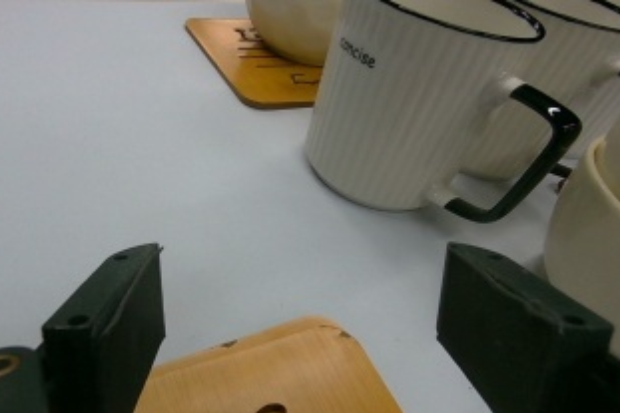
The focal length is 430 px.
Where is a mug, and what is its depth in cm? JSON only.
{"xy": [423, 54], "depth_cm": 17.2}
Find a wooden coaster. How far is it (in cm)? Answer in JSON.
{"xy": [272, 82], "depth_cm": 30.4}
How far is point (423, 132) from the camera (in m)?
0.194
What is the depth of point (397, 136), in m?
0.198
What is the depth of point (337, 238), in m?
0.212
